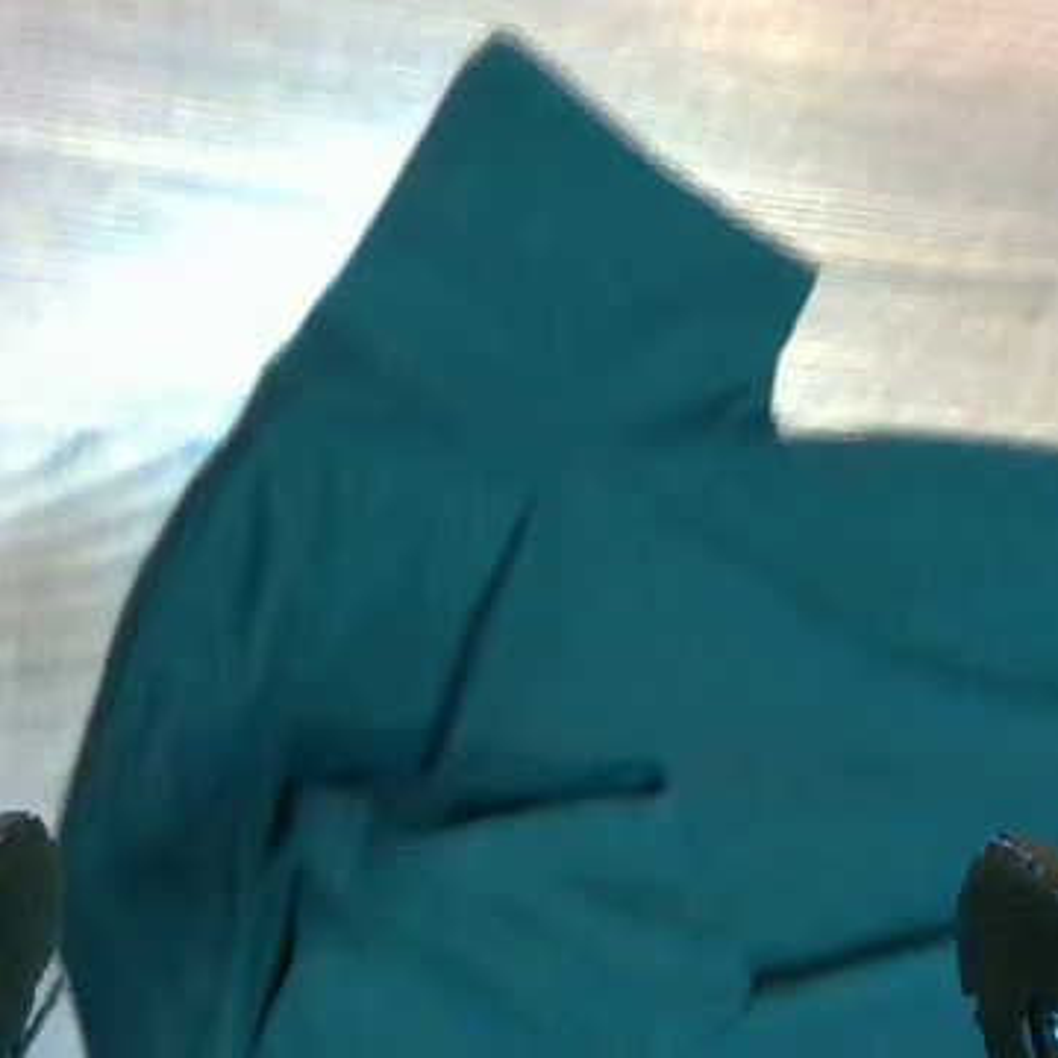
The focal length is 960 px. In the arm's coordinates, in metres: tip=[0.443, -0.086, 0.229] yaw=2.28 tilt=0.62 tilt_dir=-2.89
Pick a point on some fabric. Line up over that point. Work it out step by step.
Fabric: at (603, 686)
Where the gripper would land: (304, 692)
Gap right in the image ≈ 0.106 m
Gap up in the image ≈ 0.000 m
Image right, in the arm's axes = (cos(yaw), sin(yaw)) = (cos(2.28), sin(2.28)) = (-0.651, 0.759)
Image up, in the arm's axes = (-sin(yaw), cos(yaw)) = (-0.759, -0.651)
Move = gap right * image right + gap up * image up = 0.106 * (-0.651, 0.759) + 0.000 * (-0.759, -0.651) = (-0.069, 0.080) m
Goal = tip + move = (0.443, -0.086) + (-0.069, 0.080) = (0.374, -0.006) m
Length of the move = sqrt((-0.069)^2 + 0.080^2) = 0.106 m
Lined up before moving (within 0.02 m)? 0.106 >= 0.02, so no
